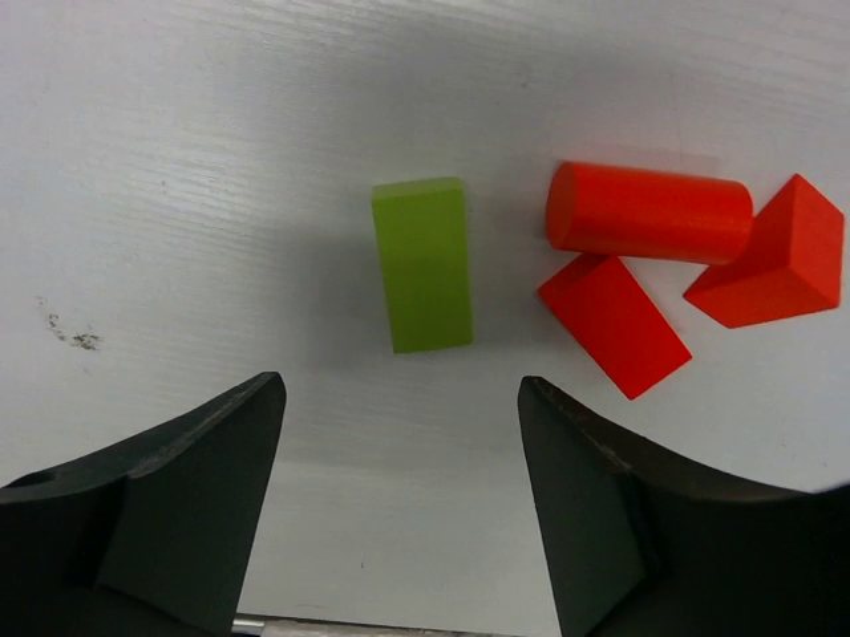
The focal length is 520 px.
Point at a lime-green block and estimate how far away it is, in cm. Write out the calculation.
Position in the image: (424, 264)
Edge pixels: (415, 181), (439, 349)
Size in the image = sqrt((439 - 415)^2 + (349 - 181)^2) = 170 px
True size ≈ 5.3 cm
Depth = focal length * true size / size in the image = 520 * 5.3 / 170 = 16.2 cm
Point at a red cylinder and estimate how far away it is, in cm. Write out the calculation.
Position in the image: (648, 212)
Edge pixels: (547, 204), (751, 227)
Size in the image = sqrt((751 - 547)^2 + (227 - 204)^2) = 205 px
True size ≈ 5.4 cm
Depth = focal length * true size / size in the image = 520 * 5.4 / 205 = 13.7 cm
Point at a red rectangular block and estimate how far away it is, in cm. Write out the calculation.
Position in the image: (614, 325)
Edge pixels: (583, 347), (647, 297)
Size in the image = sqrt((647 - 583)^2 + (347 - 297)^2) = 81 px
True size ≈ 2.4 cm
Depth = focal length * true size / size in the image = 520 * 2.4 / 81 = 15.4 cm
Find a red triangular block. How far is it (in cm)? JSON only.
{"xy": [776, 255], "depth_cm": 14.7}
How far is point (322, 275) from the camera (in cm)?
16.0
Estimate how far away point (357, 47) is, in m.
0.131
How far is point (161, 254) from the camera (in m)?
0.154
